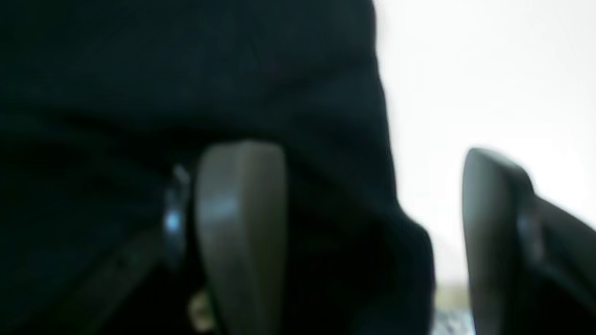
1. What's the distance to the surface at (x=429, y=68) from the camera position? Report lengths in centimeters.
13
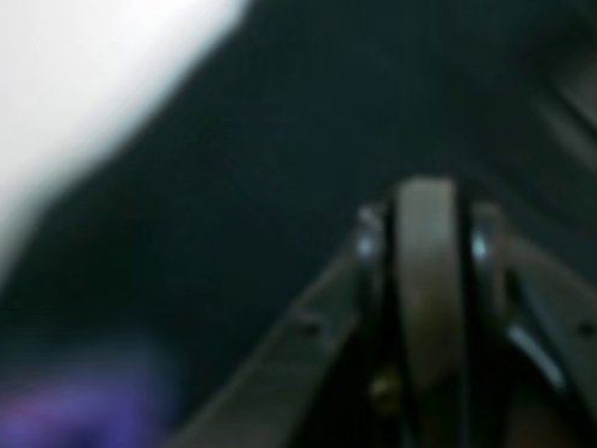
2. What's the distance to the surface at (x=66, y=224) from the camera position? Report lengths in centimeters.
24
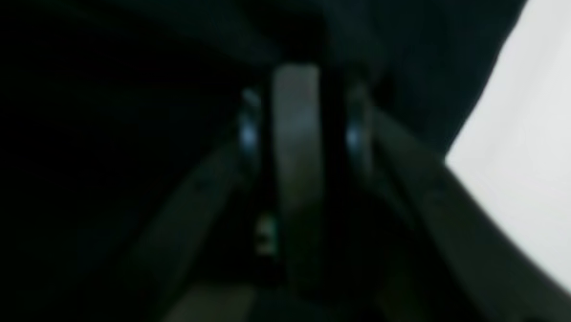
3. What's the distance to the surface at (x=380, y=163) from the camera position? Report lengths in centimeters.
9
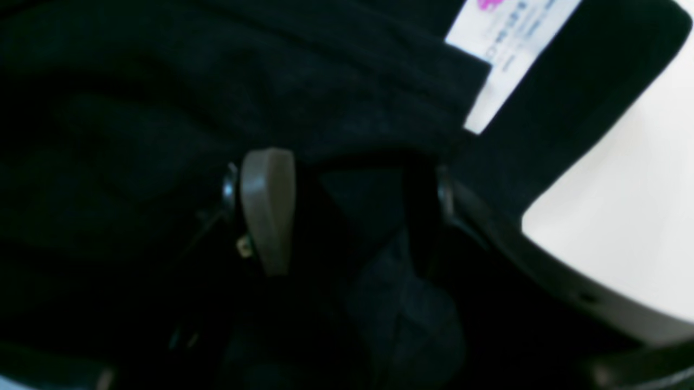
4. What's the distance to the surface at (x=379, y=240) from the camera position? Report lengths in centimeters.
12
